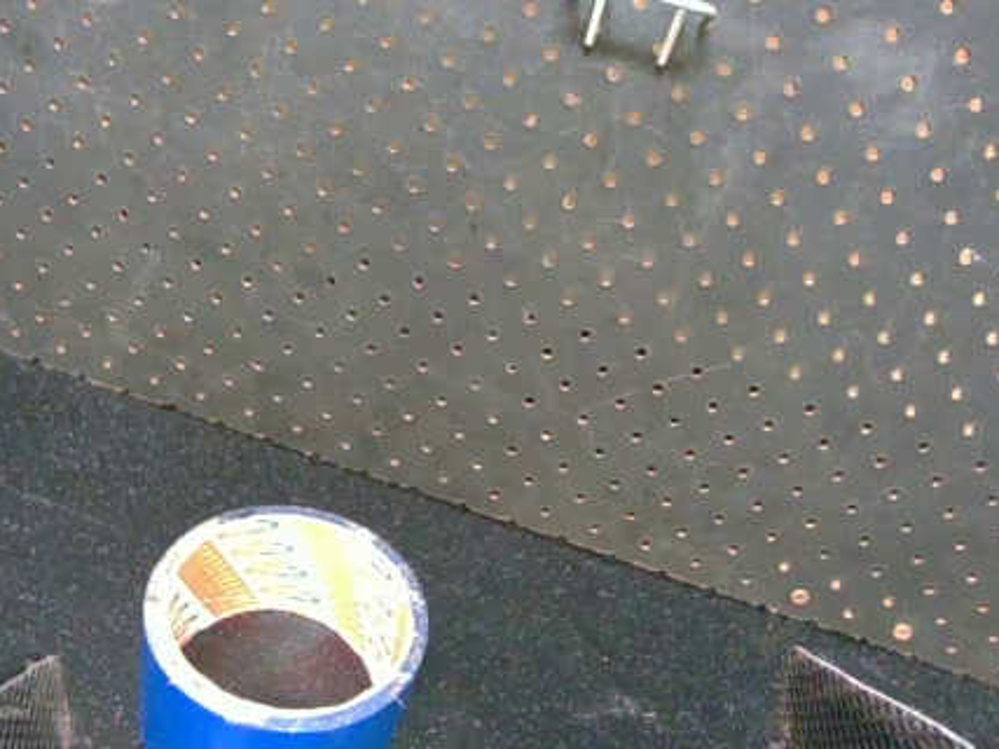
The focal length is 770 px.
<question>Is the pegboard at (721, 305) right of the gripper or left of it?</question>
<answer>Right</answer>
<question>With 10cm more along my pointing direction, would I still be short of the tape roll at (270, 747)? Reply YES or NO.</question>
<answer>NO</answer>
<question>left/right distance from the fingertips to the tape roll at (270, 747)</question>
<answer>4.4cm to the left</answer>
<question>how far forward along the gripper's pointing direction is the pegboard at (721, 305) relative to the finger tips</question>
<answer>23.5cm</answer>
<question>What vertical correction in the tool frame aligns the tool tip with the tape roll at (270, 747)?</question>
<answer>10.3cm down</answer>
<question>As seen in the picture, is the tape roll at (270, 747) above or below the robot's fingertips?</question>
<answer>Below</answer>
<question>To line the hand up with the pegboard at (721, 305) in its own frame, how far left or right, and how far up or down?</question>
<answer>12.0cm to the right and 3.2cm down</answer>
